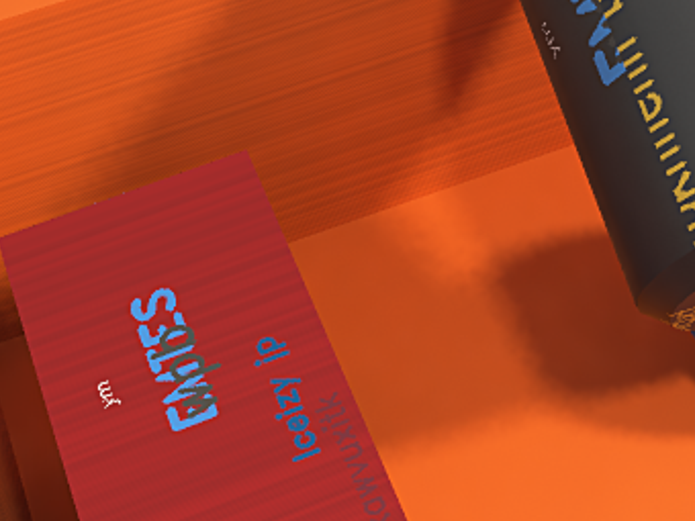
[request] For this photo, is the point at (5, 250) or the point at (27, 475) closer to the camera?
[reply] The point at (5, 250) sits closer.
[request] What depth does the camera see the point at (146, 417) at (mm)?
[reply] 388 millimetres.
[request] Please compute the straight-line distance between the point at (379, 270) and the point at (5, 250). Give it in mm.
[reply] Roughly 138 millimetres.
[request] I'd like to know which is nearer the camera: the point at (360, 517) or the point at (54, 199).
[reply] Looks like the point at (360, 517).
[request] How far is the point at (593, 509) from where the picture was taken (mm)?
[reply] Its depth is about 465 millimetres.
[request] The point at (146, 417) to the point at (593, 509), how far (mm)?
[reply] 140 millimetres
